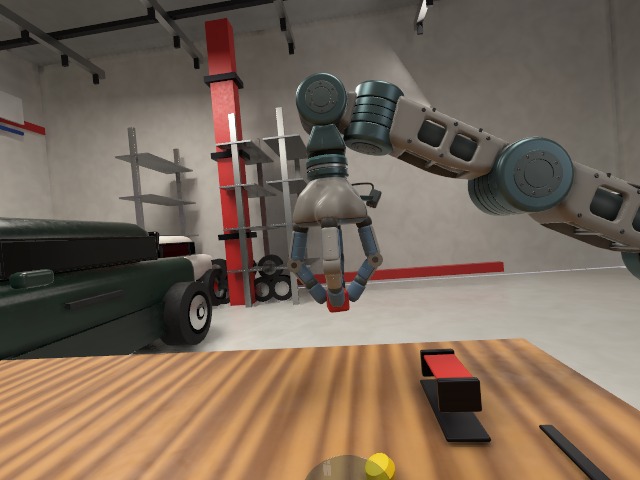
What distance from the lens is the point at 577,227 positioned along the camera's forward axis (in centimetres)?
41.9

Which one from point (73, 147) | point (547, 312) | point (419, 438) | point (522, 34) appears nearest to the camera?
point (419, 438)

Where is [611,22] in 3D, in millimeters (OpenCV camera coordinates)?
(5526, -4123, 5615)

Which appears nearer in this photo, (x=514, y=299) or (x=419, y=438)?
(x=419, y=438)

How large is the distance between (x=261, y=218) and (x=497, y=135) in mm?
5046

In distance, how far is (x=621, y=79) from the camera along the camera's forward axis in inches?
216.94

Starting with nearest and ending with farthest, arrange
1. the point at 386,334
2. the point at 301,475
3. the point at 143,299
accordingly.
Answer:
the point at 301,475, the point at 143,299, the point at 386,334

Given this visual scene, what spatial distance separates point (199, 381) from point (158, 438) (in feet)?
0.516

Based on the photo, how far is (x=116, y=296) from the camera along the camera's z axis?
2426 mm

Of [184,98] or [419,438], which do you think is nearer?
[419,438]

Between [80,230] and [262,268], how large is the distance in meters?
2.758

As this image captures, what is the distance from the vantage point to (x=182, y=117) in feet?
21.715

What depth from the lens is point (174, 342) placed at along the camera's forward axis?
3.120 meters

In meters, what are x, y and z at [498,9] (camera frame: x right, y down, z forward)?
(3.525, -4.552, 5.850)

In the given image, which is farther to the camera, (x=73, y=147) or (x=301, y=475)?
(x=73, y=147)

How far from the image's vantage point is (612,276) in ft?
16.149

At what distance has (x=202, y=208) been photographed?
21.742 ft

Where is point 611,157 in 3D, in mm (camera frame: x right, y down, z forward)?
(5614, -1589, 5705)

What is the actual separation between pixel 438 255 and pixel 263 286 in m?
3.583

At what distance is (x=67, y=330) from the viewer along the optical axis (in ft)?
6.755

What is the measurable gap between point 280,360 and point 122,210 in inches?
303.78

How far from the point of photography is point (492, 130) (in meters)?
5.924

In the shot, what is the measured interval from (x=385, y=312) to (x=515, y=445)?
373.3cm
